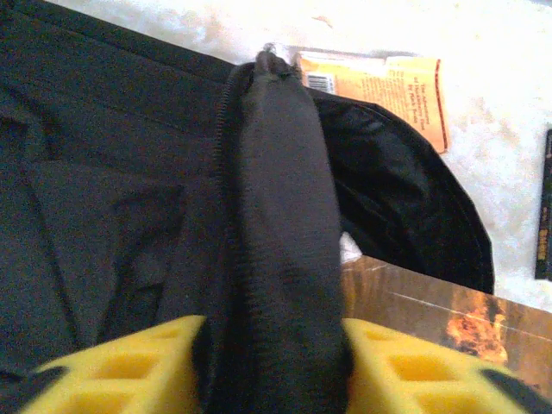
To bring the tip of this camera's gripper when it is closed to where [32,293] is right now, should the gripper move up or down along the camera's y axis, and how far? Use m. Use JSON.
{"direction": "down", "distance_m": 0.031}

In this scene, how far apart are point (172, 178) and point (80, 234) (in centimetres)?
8.9

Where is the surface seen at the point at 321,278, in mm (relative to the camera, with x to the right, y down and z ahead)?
(13, 17, 84)

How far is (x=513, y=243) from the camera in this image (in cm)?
40.2

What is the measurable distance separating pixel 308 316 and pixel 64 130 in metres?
0.301

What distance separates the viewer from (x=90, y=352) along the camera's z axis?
0.230 ft

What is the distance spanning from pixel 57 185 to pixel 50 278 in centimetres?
7.6

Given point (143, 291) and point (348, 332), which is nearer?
point (348, 332)

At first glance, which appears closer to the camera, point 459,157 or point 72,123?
point 72,123

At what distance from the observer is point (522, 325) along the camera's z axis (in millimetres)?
101

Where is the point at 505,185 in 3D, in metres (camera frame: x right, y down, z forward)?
(0.292, -0.031, 0.416)

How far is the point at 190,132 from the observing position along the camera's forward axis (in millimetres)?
323

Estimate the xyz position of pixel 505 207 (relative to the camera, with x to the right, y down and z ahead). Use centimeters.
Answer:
(28.7, -0.3, 40.9)

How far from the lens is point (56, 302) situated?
0.264 m

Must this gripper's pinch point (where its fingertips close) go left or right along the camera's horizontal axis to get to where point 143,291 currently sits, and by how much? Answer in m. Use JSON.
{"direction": "left", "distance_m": 0.107}

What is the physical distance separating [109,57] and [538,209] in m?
0.518

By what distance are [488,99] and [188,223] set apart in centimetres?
41.2

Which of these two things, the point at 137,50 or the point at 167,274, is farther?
the point at 137,50

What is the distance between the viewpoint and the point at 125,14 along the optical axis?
329 millimetres

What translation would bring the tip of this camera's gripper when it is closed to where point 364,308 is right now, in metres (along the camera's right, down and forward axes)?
(0.028, -0.004, 0.010)

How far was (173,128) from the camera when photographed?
1.047 feet

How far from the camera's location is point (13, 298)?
0.833ft

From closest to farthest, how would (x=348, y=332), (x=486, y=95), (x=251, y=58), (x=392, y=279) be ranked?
(x=348, y=332) < (x=392, y=279) < (x=251, y=58) < (x=486, y=95)

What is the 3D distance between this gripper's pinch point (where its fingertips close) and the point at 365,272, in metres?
0.035

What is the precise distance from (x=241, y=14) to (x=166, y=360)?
1.254 feet

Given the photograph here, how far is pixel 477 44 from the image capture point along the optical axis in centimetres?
45.1

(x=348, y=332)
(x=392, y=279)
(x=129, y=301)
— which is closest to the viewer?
(x=348, y=332)
